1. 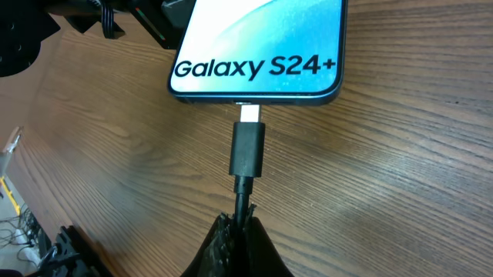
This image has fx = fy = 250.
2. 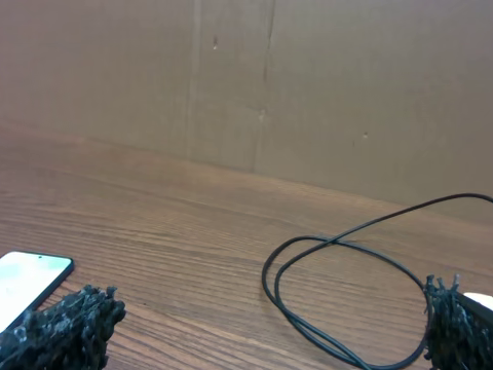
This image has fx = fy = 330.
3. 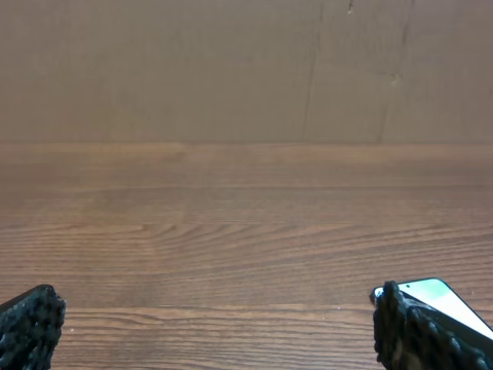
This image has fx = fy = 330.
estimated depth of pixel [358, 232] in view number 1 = 9.2 inches
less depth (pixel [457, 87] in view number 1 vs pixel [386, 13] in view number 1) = pixel [457, 87] in view number 1
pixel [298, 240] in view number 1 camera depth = 10.2 inches
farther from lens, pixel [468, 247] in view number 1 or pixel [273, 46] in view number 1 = pixel [468, 247] in view number 1
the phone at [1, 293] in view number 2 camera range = 13.0 inches
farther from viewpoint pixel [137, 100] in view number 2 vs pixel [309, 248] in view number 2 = pixel [137, 100] in view number 2
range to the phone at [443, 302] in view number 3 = 12.2 inches
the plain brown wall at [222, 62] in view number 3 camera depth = 22.1 inches
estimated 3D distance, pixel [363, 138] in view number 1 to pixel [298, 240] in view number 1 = 4.9 inches
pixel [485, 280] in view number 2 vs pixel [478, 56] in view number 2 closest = pixel [485, 280] in view number 2
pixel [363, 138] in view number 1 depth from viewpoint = 9.8 inches
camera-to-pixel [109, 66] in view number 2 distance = 27.1 inches
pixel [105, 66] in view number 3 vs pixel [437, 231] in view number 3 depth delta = 5.2 inches
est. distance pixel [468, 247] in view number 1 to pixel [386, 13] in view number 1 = 9.1 inches
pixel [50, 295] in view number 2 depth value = 13.5 inches
